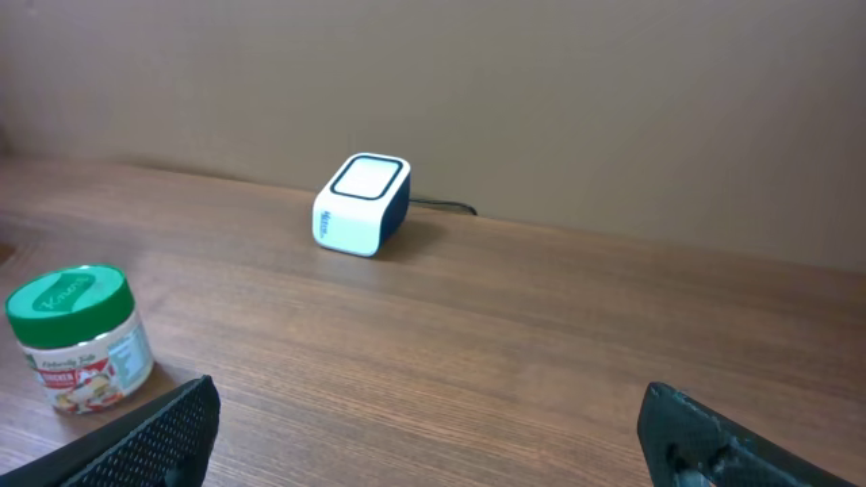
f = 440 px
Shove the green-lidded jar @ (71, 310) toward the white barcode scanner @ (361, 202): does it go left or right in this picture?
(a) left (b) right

(b) right

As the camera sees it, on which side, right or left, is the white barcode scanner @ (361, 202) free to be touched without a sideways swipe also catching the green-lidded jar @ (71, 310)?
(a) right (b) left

(a) right

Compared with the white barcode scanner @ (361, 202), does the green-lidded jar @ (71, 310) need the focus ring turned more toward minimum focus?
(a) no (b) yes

(b) yes

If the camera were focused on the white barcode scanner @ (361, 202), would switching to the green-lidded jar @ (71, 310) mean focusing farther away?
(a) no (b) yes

(a) no

